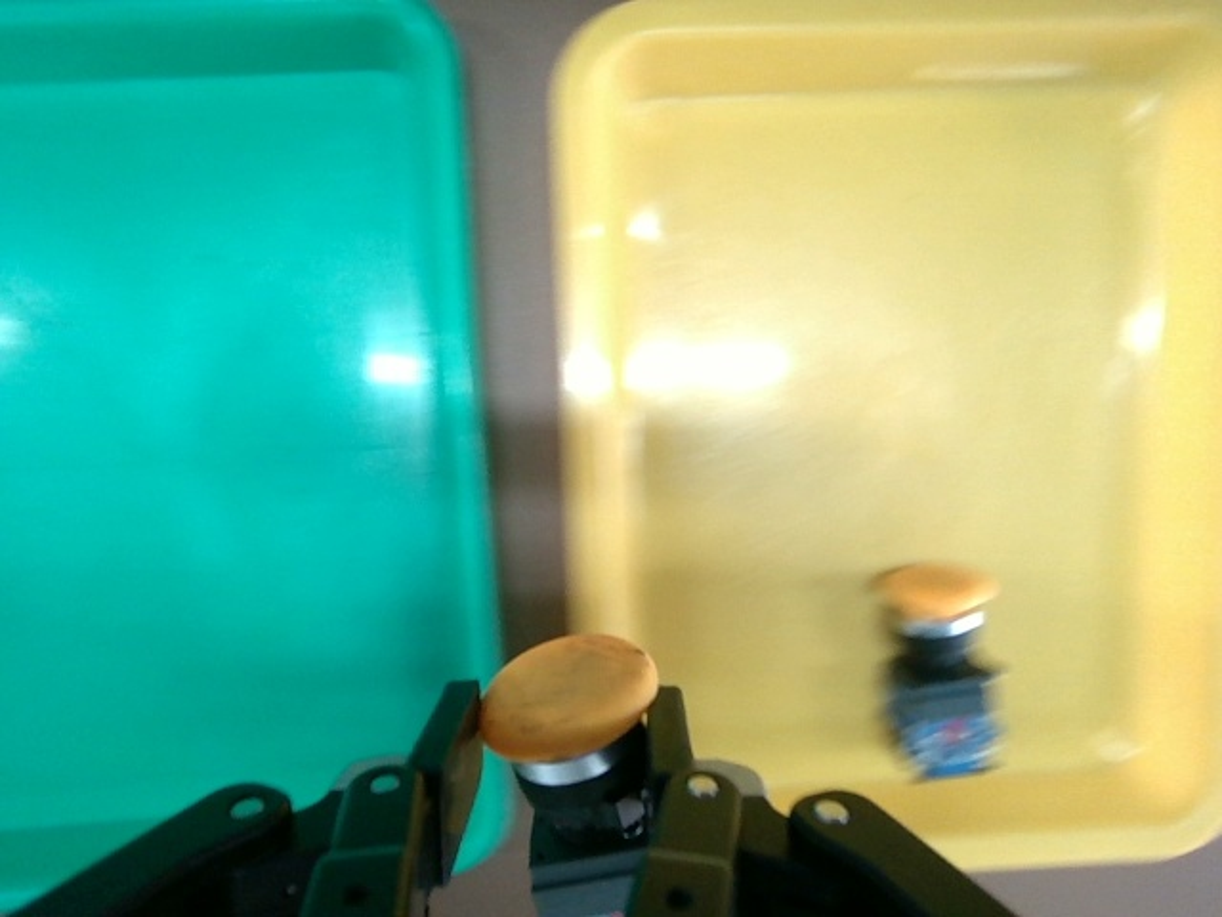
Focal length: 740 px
Find the distance between the green tray near (210, 344) and the camera. Answer in cm. Leave out the unit. -> 28.9
Could you tell me how far apart the orange-capped button near (568, 711) and the yellow tray near (1068, 251) really are (cm)? Leave out the unit. -> 27.7
Width across the orange-capped button near (568, 711), please. Answer in cm. Leave out the unit. -> 3.8
Which one's further back, the yellow tray near (1068, 251) or the orange-capped button near (568, 711)? -> yellow tray
